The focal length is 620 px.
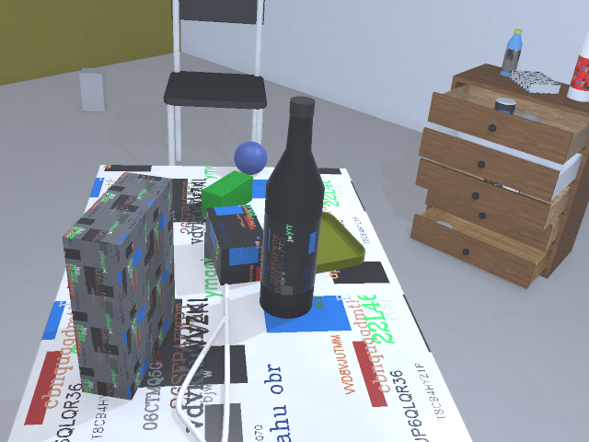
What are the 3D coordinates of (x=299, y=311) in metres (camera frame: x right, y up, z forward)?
(0.007, -0.126, 0.858)

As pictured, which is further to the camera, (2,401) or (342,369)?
(2,401)

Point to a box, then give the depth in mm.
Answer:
(235, 243), 897 mm

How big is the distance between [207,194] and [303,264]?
0.309 meters

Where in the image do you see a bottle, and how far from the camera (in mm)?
(293,220), 781 mm

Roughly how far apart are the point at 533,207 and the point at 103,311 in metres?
1.859

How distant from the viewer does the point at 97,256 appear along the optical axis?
0.618m

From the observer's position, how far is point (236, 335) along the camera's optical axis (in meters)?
0.820

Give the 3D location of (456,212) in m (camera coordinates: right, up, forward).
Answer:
(0.670, 0.036, 2.538)

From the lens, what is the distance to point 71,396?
0.709 m

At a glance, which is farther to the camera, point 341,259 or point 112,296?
point 341,259

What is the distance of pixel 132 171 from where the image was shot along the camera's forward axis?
122.0 cm

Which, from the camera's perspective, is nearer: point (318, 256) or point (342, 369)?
point (342, 369)

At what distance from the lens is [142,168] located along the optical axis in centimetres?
123.8

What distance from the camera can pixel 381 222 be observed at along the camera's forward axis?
2.771m

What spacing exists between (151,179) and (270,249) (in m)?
0.181

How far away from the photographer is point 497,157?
7.164 feet

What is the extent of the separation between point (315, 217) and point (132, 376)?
0.289 metres

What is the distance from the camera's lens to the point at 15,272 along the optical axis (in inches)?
88.60

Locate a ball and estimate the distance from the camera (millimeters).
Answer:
[250,157], 1205 millimeters
